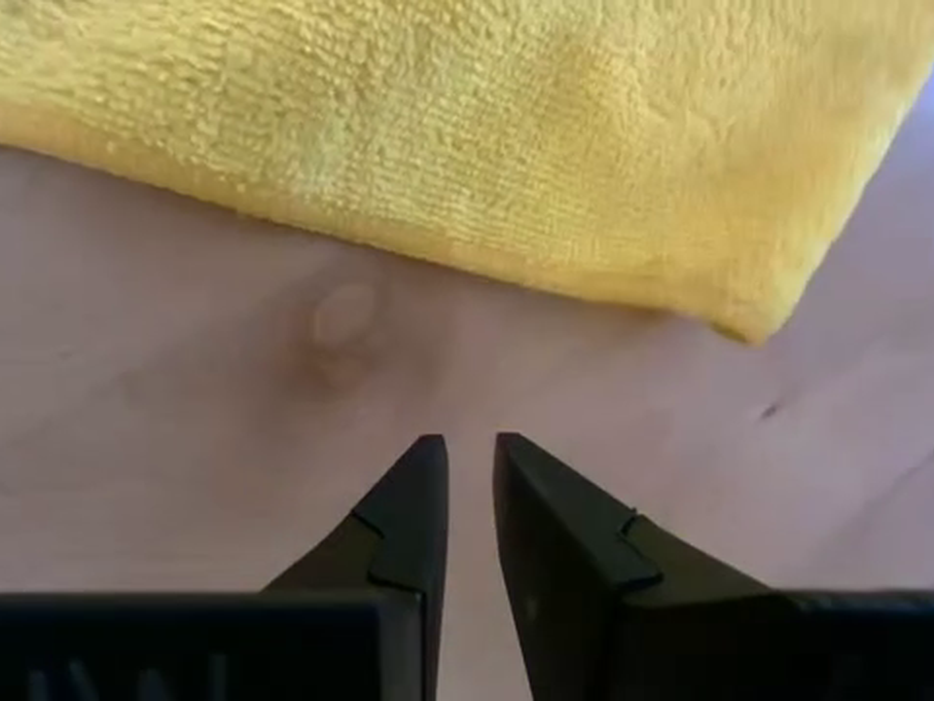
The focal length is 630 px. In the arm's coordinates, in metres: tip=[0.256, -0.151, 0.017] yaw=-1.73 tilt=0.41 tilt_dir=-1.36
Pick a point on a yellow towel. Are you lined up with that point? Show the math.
Yellow towel: at (596, 148)
Spot straight below the gripper: (399, 422)
Gap right in the image ≈ 0.045 m
Gap up in the image ≈ 0.057 m
Image right, in the arm's axes = (cos(yaw), sin(yaw)) = (cos(-1.73), sin(-1.73)) = (-0.159, -0.987)
Image up, in the arm's axes = (-sin(yaw), cos(yaw)) = (0.987, -0.159)
Move = gap right × image right + gap up × image up = 0.045 × (-0.159, -0.987) + 0.057 × (0.987, -0.159) = (0.049, -0.053) m
Goal = tip + move = (0.256, -0.151) + (0.049, -0.053) = (0.305, -0.204) m
Length of the move = √(0.049² + (-0.053)²) = 0.072 m
Lined up (within 0.02 m)? 0.072 ≥ 0.02, so no
